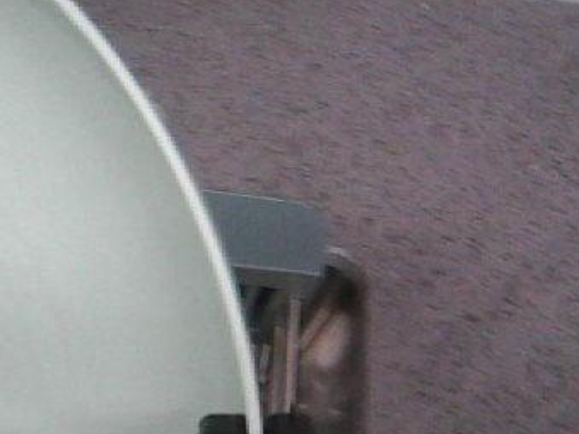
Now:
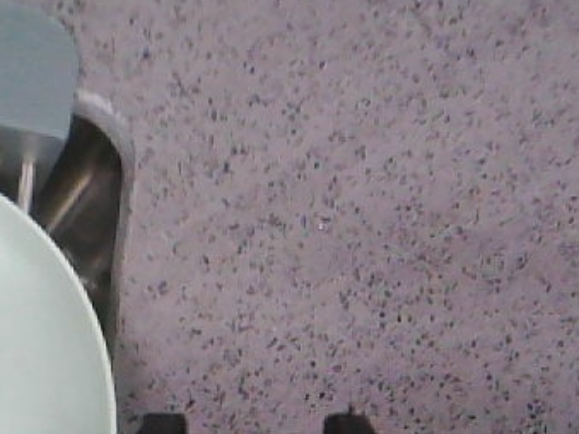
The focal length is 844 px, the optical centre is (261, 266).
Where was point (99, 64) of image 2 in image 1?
[339, 228]
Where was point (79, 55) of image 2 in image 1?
[324, 225]
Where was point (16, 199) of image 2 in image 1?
[288, 324]
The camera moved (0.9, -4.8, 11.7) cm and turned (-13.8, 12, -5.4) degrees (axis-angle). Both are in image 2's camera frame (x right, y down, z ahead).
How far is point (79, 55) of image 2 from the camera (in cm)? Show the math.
Match in image 1: (324, 225)
Lens distortion: small
Corrected for the turn = (324, 225) rotated by (13.8, -12, 5.4) degrees = (158, 11)
Disparity in x = 158 - 79 = 79 px
Pixels from centre = 158 - 261 = -103 px
Depth = (focal length * move right - pixels from centre * move ahead) / disparity = (844 * 0.9 - (-103) * 11.7) / 79 = (759.6 - (-1205.1)) / 79 = 1964.7 / 79 = 24.9 cm
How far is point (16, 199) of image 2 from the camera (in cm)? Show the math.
Match in image 1: (288, 324)
Lens distortion: small
Corrected for the turn = (288, 324) rotated by (13.8, -12, 5.4) degrees = (112, 112)
Disparity in x = 112 - 16 = 96 px
Pixels from centre = 112 - 261 = -149 px
Depth = (focal length * move right - pixels from centre * move ahead) / disparity = (844 * 0.9 - (-149) * 11.7) / 96 = (759.6 - (-1743.3)) / 96 = 2502.9 / 96 = 26.1 cm
